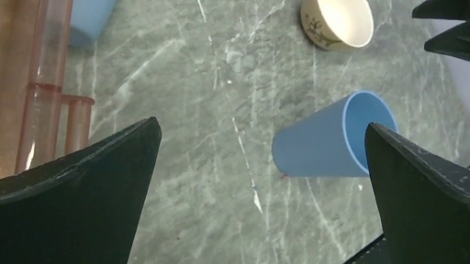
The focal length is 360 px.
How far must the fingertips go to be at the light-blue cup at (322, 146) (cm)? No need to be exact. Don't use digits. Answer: twenty-two centimetres
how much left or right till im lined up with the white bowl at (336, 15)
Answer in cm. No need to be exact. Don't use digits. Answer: right by ten centimetres
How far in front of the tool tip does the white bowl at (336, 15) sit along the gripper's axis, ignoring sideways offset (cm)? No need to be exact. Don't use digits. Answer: thirty-seven centimetres
